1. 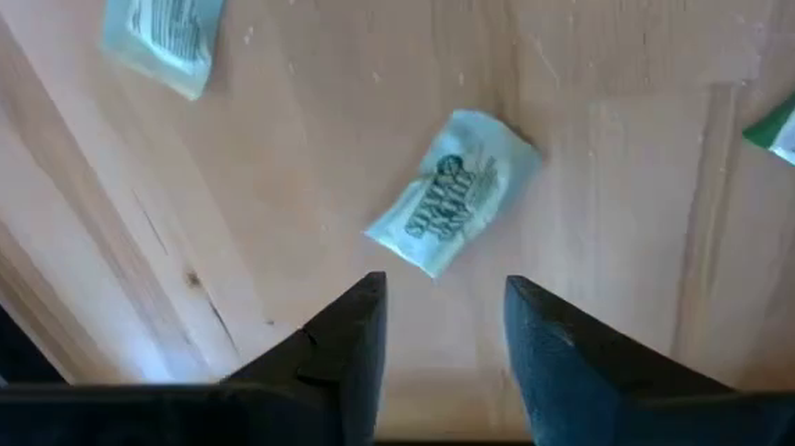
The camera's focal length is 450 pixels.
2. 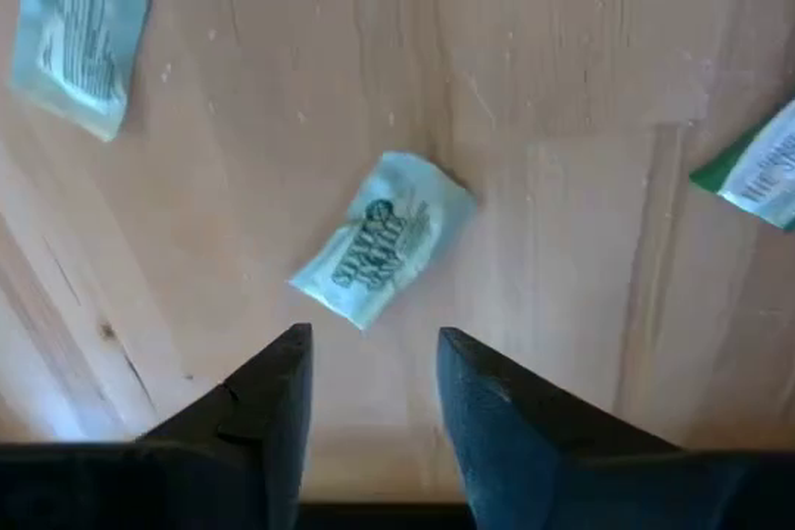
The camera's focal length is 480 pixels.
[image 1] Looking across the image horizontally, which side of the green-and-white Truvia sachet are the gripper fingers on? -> right
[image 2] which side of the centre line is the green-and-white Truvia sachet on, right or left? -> left
